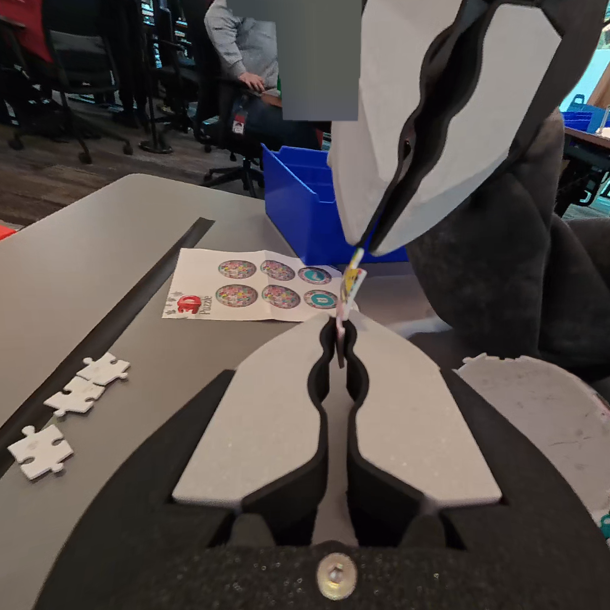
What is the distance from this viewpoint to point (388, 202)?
0.367 feet

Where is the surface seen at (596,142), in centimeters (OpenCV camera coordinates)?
(175.3, -95.5, 194.9)

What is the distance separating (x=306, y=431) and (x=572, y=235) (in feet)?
1.153

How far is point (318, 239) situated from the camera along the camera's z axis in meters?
0.460

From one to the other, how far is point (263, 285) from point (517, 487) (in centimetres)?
37.9

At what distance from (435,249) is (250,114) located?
78.99 inches

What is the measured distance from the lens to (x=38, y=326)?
12.56 inches

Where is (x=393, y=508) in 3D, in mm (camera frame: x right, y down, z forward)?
(18, 41, 63)

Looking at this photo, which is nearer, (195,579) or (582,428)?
(195,579)

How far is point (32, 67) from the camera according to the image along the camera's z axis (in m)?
2.319

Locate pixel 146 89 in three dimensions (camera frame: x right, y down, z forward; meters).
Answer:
(-1.272, -1.750, 3.211)

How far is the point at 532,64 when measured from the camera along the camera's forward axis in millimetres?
109

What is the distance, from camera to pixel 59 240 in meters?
0.440

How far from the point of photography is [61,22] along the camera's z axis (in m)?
2.258

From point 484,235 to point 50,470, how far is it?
1.082 feet

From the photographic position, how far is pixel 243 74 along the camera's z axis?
5.957 feet

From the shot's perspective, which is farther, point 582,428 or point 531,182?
point 531,182

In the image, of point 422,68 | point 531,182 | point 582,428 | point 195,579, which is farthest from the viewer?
point 531,182

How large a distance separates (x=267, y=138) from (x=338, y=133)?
7.018 ft

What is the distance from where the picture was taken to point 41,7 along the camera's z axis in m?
2.121

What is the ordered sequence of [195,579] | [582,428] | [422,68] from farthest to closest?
[582,428]
[422,68]
[195,579]

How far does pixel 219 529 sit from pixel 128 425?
225 millimetres
